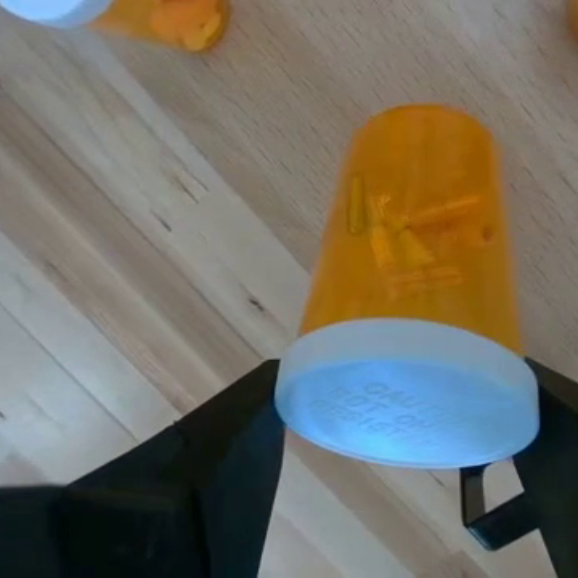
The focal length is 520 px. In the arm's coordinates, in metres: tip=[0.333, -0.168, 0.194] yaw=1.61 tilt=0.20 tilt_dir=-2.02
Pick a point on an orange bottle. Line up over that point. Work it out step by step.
Orange bottle: at (410, 275)
Where the gripper would land: (395, 379)
Offset right in the image ~ 0.003 m
Offset up in the image ~ 0.026 m
Image right, in the arm's axes = (cos(yaw), sin(yaw)) = (cos(1.61), sin(1.61)) = (-0.039, 0.999)
Image up, in the arm's axes = (-sin(yaw), cos(yaw)) = (-0.999, -0.039)
Move = offset right * image right + offset up * image up = 0.003 * (-0.039, 0.999) + 0.026 * (-0.999, -0.039) = (-0.026, 0.002) m
Target = tip + move = (0.333, -0.168) + (-0.026, 0.002) = (0.307, -0.166) m
Length of the move = sqrt((-0.026)**2 + 0.002**2) = 0.026 m
Lined up before the move (within 0.02 m)? 0.026 >= 0.02, so no
